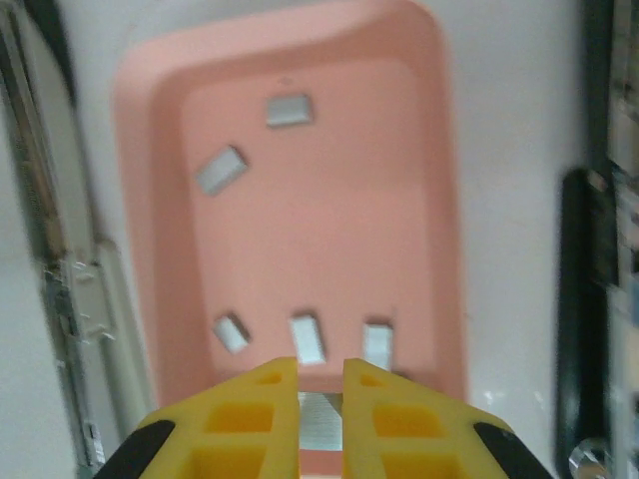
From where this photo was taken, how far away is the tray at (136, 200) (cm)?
16.6 centimetres
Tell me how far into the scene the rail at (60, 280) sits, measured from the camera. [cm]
19.0 centimetres
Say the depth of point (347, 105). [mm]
180 millimetres
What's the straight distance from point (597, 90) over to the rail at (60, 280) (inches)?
9.9 inches
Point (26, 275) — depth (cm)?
22.5 centimetres
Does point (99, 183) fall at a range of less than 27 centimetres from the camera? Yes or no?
yes
